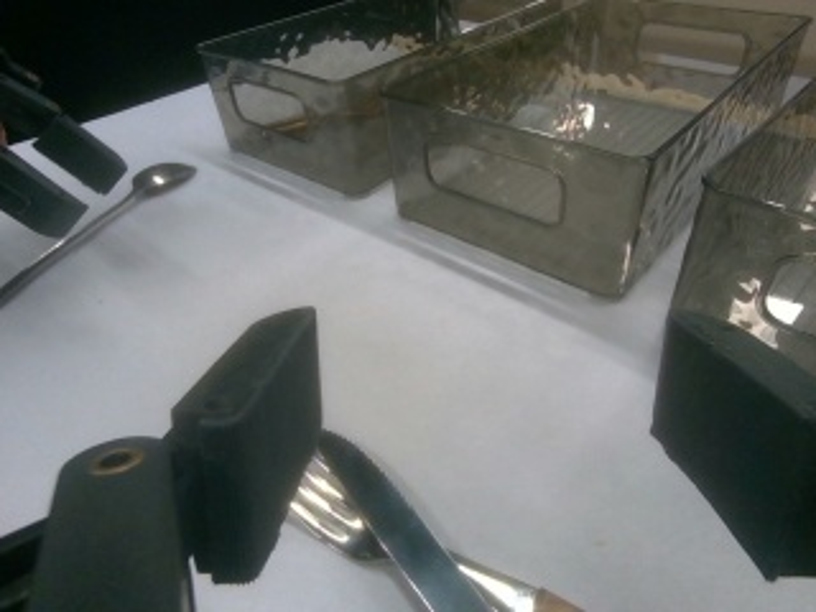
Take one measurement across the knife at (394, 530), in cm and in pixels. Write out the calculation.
Physical size: about 1.3 cm
Edge pixels: (381, 541), (413, 515)
Size in pixels = sqrt((413 - 381)^2 + (541 - 515)^2) = 41 px
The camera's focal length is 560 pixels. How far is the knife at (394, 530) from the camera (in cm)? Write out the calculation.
Depth = focal length * physical size / size in pixels = 560 * 1.3 / 41 = 17.8 cm
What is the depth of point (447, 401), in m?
0.232
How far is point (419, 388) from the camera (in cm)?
23.9
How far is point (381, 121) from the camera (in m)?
0.347
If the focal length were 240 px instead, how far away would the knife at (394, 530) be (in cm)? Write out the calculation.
Depth = focal length * physical size / size in pixels = 240 * 1.3 / 41 = 7.6 cm
